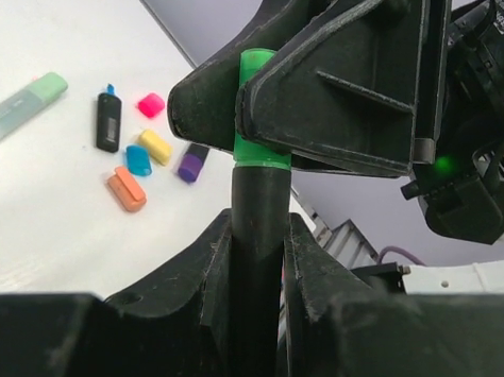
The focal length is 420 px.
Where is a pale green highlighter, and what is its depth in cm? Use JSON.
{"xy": [17, 108], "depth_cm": 37.2}
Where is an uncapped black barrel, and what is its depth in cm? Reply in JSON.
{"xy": [108, 118], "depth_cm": 45.0}
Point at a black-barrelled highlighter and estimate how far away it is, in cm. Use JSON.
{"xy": [257, 264], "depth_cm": 11.5}
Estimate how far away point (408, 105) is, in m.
0.14
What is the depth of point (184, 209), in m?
0.47
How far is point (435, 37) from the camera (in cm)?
16.7
